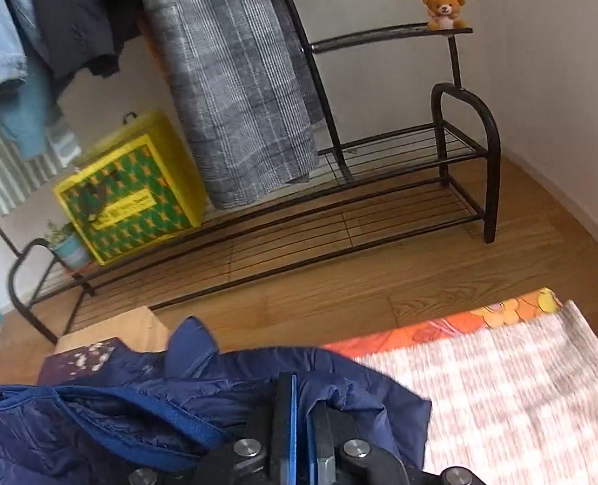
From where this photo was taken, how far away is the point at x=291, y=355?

Roughly 31.8 cm.

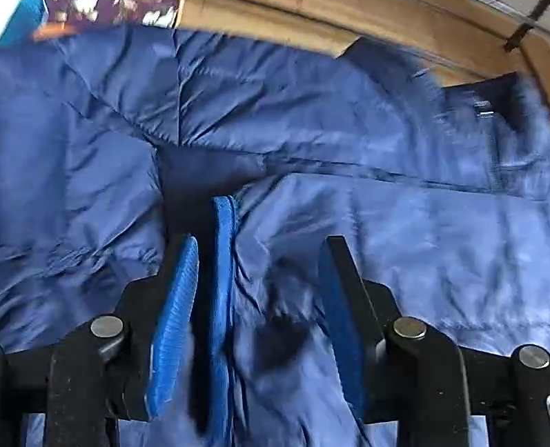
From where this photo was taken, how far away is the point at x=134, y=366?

Roughly 7.2 cm.

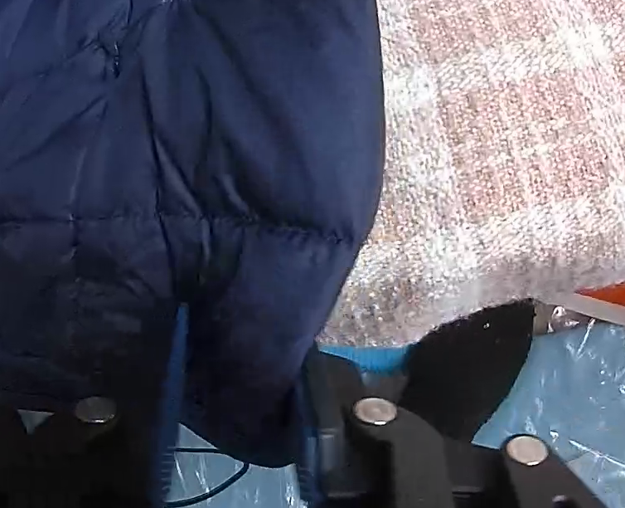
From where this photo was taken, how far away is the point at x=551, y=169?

Roughly 11.2 cm.

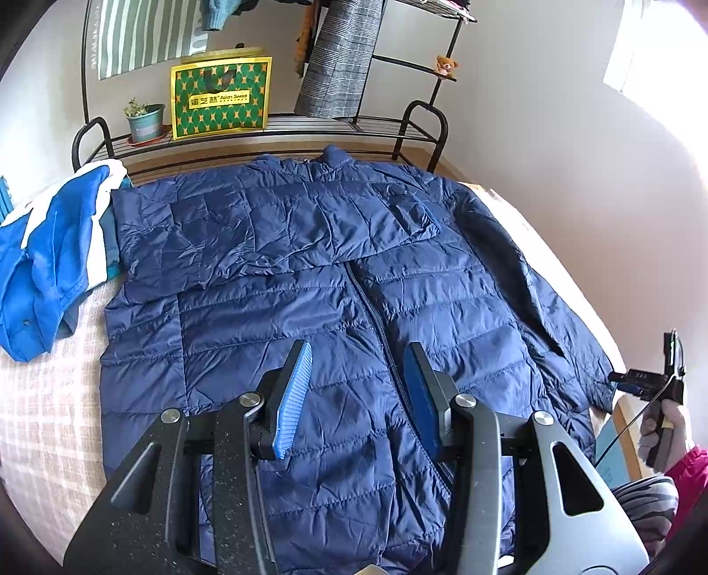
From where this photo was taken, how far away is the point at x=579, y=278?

Roughly 91.3 cm.

